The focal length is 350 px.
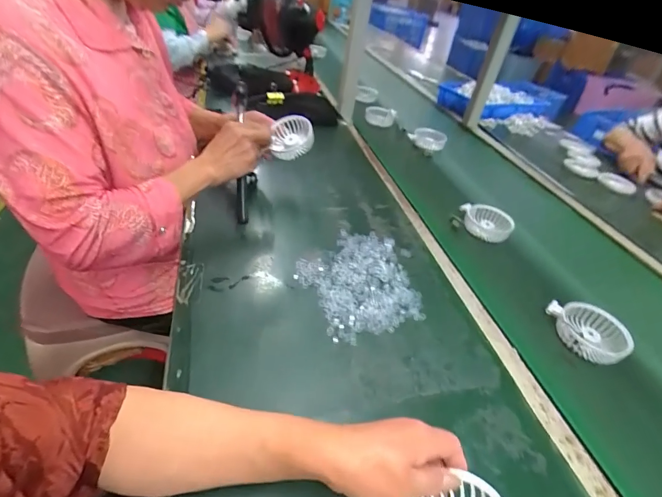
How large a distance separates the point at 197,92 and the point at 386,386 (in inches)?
43.49

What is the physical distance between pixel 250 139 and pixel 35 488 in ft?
1.530

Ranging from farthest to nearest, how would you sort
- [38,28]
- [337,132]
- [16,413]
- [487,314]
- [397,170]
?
[397,170]
[337,132]
[487,314]
[38,28]
[16,413]

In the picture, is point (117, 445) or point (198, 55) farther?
point (198, 55)

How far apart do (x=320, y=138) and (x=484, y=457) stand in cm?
76.3

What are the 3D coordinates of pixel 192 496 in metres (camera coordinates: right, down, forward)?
(-0.125, 0.223, 0.316)

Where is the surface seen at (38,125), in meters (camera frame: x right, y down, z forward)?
(-0.317, -0.133, 0.381)

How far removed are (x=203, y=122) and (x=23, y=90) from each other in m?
0.353

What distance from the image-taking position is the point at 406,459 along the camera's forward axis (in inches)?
11.01

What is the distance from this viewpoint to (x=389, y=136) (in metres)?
0.979

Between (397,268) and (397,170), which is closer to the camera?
(397,268)

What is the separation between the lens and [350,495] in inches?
11.05

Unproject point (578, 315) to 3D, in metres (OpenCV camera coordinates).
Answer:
(0.366, 0.100, 0.521)

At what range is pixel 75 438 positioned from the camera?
0.906 feet

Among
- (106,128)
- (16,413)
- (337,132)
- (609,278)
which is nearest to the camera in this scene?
(16,413)

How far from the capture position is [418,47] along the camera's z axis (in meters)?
2.400

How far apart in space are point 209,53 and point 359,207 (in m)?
0.864

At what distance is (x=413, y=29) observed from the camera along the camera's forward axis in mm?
2176

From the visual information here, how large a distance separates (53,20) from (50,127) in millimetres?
120

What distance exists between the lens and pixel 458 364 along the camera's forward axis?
17.83 inches

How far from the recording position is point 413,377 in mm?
430

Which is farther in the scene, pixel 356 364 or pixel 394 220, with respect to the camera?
pixel 394 220

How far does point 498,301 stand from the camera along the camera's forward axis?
2.380 feet
